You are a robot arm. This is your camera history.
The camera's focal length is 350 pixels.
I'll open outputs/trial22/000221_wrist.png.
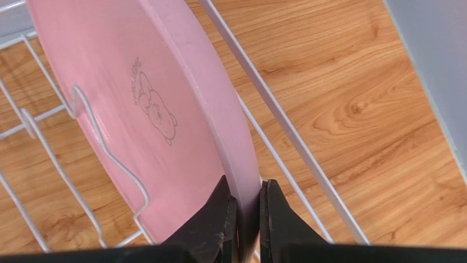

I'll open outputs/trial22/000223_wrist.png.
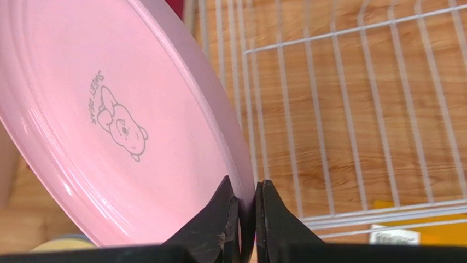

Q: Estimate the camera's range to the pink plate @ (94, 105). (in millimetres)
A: 204
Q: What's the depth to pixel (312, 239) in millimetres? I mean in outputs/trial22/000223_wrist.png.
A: 80
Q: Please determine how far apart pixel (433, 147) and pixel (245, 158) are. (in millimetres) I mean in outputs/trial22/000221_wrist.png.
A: 310
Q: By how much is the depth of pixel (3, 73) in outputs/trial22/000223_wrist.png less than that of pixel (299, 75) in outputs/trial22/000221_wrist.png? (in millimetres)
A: 105
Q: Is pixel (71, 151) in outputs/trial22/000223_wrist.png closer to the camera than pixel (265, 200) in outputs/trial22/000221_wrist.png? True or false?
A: false
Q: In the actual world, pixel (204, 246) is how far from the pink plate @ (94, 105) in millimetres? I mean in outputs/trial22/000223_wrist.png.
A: 151
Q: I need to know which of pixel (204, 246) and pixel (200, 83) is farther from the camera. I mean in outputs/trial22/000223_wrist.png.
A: pixel (200, 83)
